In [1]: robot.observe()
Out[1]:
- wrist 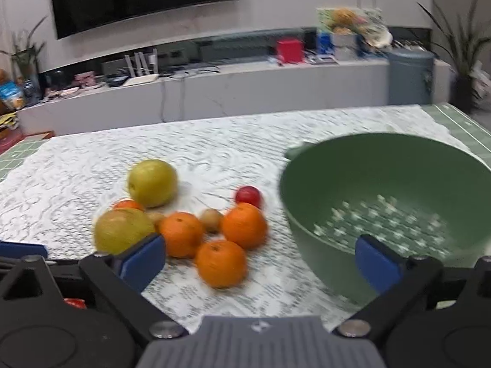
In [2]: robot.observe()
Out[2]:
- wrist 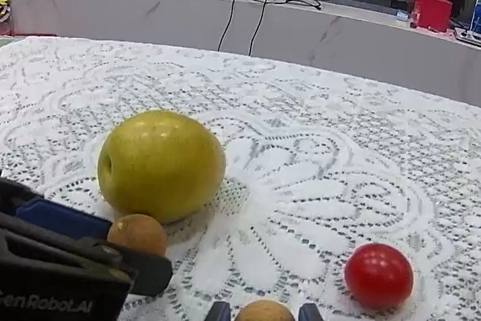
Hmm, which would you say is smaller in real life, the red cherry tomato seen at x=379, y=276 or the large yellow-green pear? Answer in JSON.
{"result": "red cherry tomato"}

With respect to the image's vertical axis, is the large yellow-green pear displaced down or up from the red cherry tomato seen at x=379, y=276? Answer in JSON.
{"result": "up"}

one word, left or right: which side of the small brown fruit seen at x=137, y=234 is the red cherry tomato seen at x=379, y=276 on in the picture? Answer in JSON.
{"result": "right"}

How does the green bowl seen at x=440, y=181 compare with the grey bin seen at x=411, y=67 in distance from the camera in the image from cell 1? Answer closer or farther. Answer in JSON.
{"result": "closer"}

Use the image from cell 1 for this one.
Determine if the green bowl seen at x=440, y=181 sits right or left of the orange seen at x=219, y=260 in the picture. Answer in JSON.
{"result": "right"}

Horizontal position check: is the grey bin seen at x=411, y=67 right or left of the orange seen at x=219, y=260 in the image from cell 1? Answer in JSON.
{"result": "right"}

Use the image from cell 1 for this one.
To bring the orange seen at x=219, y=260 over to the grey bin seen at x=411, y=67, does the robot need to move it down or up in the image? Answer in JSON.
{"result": "up"}

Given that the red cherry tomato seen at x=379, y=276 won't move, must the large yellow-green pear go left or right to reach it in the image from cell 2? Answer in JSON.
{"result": "right"}

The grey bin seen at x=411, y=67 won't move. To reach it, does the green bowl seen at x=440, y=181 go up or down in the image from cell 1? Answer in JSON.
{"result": "up"}

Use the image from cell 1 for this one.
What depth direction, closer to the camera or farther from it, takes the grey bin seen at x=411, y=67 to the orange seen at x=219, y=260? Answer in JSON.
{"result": "closer"}

